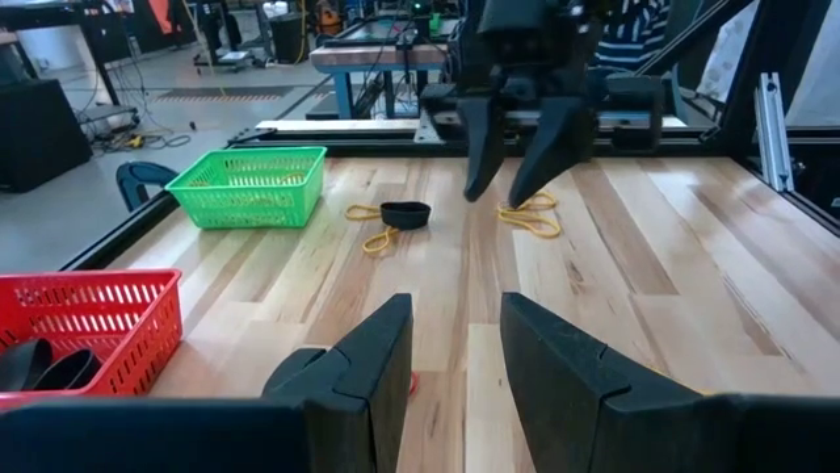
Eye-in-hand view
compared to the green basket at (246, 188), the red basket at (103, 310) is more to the left in this shot.
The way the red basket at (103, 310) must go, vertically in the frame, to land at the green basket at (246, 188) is up.
